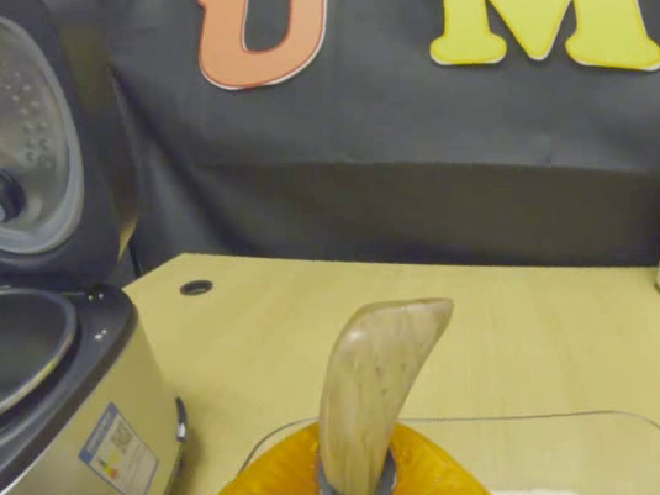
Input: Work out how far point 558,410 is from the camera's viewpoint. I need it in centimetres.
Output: About 27.9 cm
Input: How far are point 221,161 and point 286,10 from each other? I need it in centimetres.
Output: About 36.8 cm
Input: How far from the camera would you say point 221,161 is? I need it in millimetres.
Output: About 802 mm
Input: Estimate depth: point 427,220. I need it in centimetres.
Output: About 67.2 cm
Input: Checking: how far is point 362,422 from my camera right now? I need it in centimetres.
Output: About 9.8 cm
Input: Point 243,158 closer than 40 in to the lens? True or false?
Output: True
